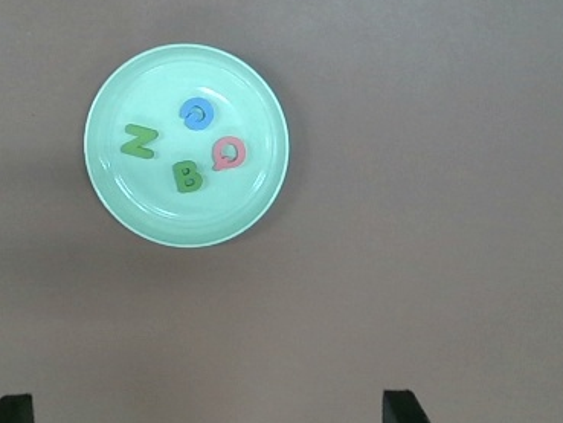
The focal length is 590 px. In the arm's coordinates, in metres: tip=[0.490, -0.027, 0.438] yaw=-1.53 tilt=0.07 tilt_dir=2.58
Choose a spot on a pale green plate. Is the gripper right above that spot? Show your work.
Pale green plate: at (153, 206)
Going straight down, the gripper lands at: (250, 170)
Gap right in the image ≈ -0.100 m
Gap up in the image ≈ -0.037 m
Image right, in the arm's axes = (cos(yaw), sin(yaw)) = (cos(-1.53), sin(-1.53)) = (0.041, -0.999)
Image up, in the arm's axes = (-sin(yaw), cos(yaw)) = (0.999, 0.041)
Move = gap right × image right + gap up × image up = -0.100 × (0.041, -0.999) + (-0.037) × (0.999, 0.041) = (-0.041, 0.098) m
New position = tip + move = (0.490, -0.027) + (-0.041, 0.098) = (0.449, 0.071) m
Length of the move = √((-0.041)² + 0.098²) = 0.106 m
Lined up (within 0.02 m)? 0.106 ≥ 0.02, so no
